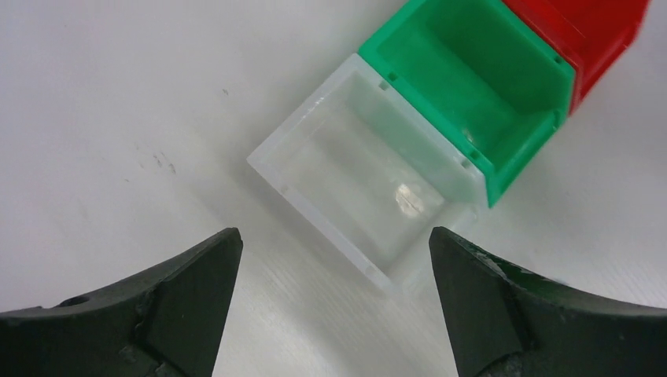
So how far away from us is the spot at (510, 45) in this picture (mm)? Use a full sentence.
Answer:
The depth of the spot at (510, 45) is 294 mm.
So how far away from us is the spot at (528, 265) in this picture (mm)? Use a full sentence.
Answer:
The depth of the spot at (528, 265) is 343 mm.
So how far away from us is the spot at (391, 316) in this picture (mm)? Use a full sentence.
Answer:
The depth of the spot at (391, 316) is 327 mm.
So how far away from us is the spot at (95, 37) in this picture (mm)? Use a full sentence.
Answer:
The depth of the spot at (95, 37) is 327 mm.
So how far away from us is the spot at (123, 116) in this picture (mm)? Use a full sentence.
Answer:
The depth of the spot at (123, 116) is 323 mm.
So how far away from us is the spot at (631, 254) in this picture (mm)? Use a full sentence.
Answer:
The depth of the spot at (631, 254) is 353 mm.
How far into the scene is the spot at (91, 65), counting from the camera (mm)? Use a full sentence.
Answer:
The distance from the camera to the spot at (91, 65) is 325 mm.
